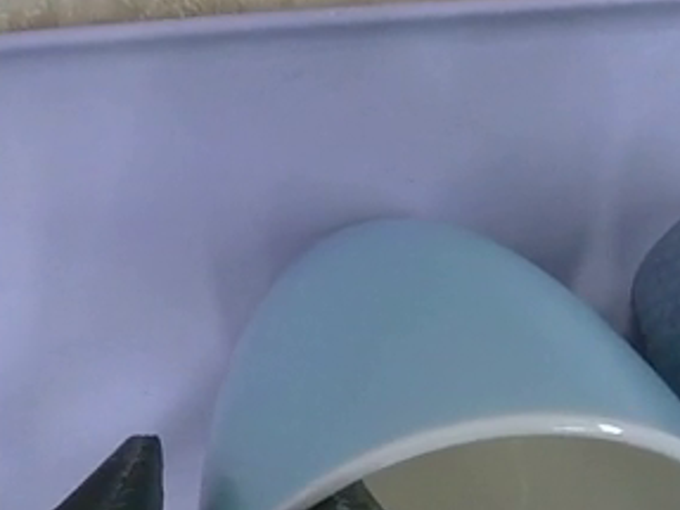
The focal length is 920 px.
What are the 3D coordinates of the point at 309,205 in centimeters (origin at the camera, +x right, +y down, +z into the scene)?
(-0.7, -1.1, 20.2)

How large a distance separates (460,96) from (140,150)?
0.07 meters

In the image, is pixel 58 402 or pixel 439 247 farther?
pixel 58 402

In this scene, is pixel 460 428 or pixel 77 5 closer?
pixel 460 428

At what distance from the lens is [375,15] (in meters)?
0.18

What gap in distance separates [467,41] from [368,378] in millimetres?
92

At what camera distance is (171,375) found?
21.3cm

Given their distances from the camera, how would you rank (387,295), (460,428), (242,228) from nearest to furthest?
(460,428)
(387,295)
(242,228)

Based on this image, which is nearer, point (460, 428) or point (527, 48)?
point (460, 428)

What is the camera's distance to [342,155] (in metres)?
0.20

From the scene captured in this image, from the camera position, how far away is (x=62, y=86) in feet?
0.61

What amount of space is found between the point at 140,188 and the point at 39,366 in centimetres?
5.0

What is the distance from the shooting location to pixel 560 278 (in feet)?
0.70

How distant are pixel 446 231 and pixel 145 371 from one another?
76 millimetres

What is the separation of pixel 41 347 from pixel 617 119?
0.450ft

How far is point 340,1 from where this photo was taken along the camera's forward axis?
0.19 metres

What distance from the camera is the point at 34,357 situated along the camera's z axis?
0.21 meters

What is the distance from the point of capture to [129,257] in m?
0.20

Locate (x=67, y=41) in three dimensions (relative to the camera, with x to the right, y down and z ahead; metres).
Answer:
(-0.053, -0.042, 0.179)

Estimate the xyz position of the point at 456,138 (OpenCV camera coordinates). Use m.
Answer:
(0.024, -0.024, 0.200)

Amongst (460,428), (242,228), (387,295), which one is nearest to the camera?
(460,428)

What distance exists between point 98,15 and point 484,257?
3.59 inches

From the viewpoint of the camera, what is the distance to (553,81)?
0.20 meters
